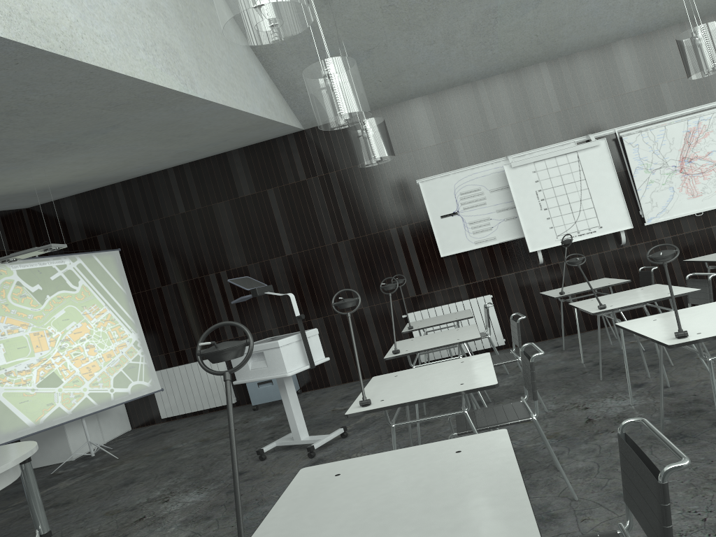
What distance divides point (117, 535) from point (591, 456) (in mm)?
2987

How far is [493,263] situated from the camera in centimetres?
756

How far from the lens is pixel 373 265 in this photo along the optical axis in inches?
306

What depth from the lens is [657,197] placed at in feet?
23.6

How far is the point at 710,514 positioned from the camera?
2472 mm

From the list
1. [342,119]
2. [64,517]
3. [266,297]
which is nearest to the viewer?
[342,119]

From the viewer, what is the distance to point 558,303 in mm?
7453

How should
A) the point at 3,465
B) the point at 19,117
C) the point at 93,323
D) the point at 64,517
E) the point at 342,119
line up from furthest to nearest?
the point at 93,323
the point at 64,517
the point at 342,119
the point at 19,117
the point at 3,465

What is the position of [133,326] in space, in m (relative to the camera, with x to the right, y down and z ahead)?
(-2.71, 0.70, 7.49)

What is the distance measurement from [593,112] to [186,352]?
593 centimetres

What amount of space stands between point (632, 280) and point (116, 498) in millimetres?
5933

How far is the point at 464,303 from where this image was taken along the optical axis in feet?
24.7

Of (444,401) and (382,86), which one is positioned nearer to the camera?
(444,401)

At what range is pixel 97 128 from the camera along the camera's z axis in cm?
437

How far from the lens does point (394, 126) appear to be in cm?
776

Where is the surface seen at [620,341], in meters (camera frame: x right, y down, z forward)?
(2.51, 0.70, 5.93)

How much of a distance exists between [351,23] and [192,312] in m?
4.17

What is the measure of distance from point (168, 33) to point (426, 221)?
4287mm

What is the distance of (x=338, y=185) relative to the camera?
7848 millimetres

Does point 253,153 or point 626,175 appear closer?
point 626,175

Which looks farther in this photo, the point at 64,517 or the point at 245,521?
the point at 64,517

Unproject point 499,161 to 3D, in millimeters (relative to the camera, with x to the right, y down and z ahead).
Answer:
(1714, -1299, 7507)

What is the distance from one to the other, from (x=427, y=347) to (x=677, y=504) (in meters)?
1.99
